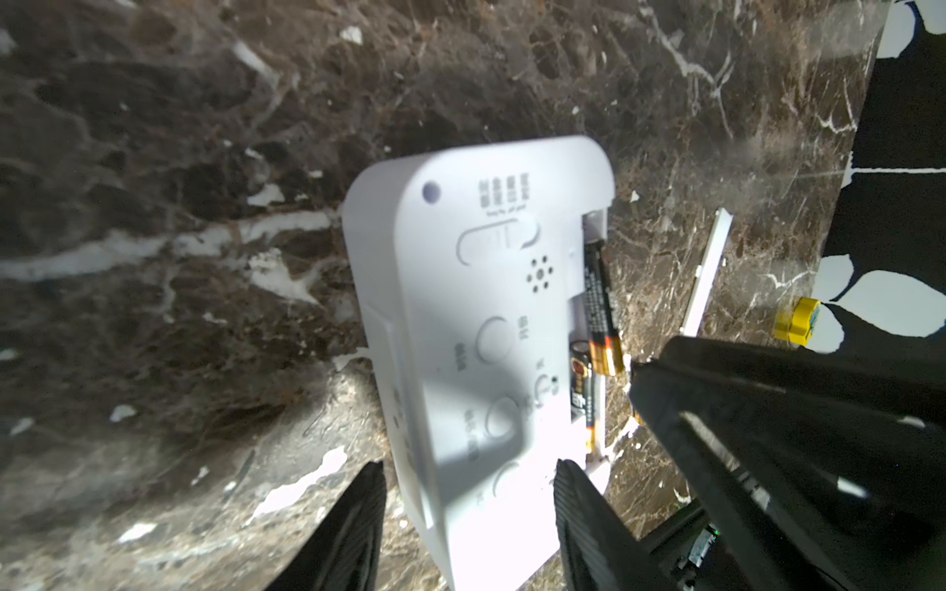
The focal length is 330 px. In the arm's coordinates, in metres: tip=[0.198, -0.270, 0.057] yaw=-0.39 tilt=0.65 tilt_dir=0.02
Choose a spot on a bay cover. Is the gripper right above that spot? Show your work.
Bay cover: pixel (709, 271)
Going straight down, the gripper lands at: (464, 474)
Offset right in the picture ≈ 0.255 m
Offset up in the picture ≈ 0.025 m
Picture right, in the arm's axes = (cos(yaw), sin(yaw)) = (cos(-0.39), sin(-0.39)) = (0.925, -0.380)
Picture up, in the arm's axes = (-sin(yaw), cos(yaw)) = (0.380, 0.925)
Move = offset right × picture right + offset up × picture up = 0.255 × (0.925, -0.380) + 0.025 × (0.380, 0.925) = (0.245, -0.074) m
Target = tip + move = (0.198, -0.270) + (0.245, -0.074) = (0.443, -0.344) m
Distance to move = √(0.245² + (-0.074)²) = 0.256 m
Lined up (within 0.02 m)? 0.256 ≥ 0.02, so no
